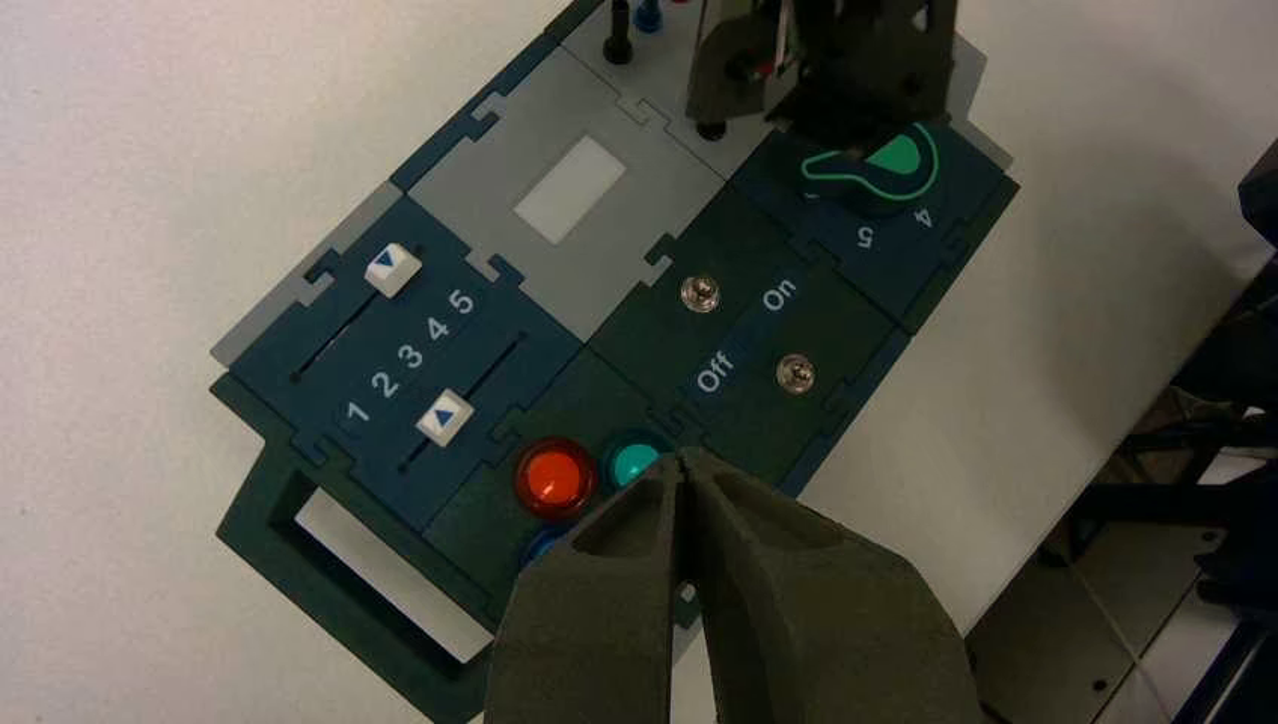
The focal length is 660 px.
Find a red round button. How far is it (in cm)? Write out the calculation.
Pixel: (552, 477)
Opposite edges: (535, 514), (575, 445)
Apparent size = √((575 − 535)² + (514 − 445)²) = 80 px
Actual size ≈ 3.1 cm
Distance from the camera = focal length × actual size ÷ apparent size = 660 × 3.1 ÷ 80 = 25.6 cm
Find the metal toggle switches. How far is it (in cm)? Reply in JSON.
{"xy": [701, 294], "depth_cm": 28.4}
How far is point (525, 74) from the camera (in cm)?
29.1
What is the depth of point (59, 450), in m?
0.26
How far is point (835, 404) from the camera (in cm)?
28.5
